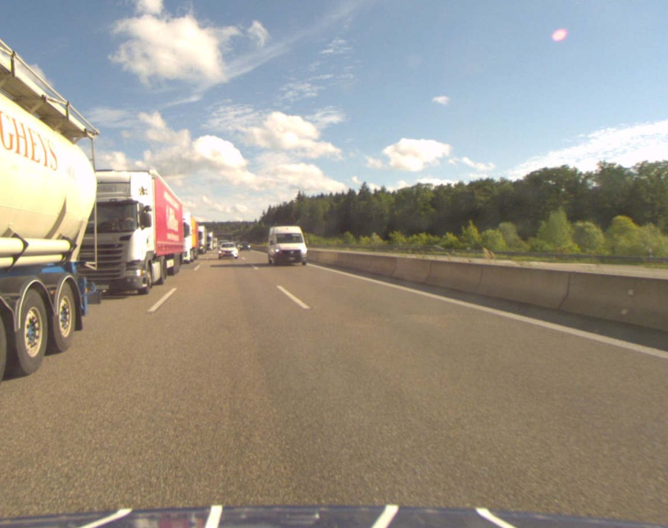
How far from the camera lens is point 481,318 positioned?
11.8 meters

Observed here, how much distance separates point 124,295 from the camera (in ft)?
52.0

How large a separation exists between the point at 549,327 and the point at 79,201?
28.5ft

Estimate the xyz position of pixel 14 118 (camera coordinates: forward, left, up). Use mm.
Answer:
(5854, 4110, 1873)

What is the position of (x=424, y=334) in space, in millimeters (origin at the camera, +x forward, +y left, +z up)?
(9779, -1427, -1232)

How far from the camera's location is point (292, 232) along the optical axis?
1393 inches

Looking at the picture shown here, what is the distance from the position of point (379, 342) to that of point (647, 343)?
3986 mm

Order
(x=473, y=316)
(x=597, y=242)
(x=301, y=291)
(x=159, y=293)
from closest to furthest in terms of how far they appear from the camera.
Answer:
(x=473, y=316)
(x=159, y=293)
(x=301, y=291)
(x=597, y=242)

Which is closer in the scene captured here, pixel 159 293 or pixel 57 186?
pixel 57 186

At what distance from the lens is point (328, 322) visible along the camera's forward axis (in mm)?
10807

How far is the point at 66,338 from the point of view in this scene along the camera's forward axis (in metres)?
7.02

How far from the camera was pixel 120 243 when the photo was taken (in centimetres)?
1366

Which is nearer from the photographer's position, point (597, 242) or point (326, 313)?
point (326, 313)

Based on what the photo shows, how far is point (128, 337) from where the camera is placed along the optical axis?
871 cm

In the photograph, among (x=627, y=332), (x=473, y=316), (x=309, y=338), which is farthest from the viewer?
(x=473, y=316)

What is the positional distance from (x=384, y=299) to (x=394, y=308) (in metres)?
1.78

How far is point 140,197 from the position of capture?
14.2 metres

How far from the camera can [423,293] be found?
55.1 feet

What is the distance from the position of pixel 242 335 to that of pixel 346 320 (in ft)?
8.85

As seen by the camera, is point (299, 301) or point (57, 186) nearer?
point (57, 186)

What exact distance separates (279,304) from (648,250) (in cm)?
4150

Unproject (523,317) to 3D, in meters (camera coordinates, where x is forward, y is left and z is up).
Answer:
(11.88, -3.66, -1.08)

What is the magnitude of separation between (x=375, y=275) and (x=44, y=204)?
18998 mm
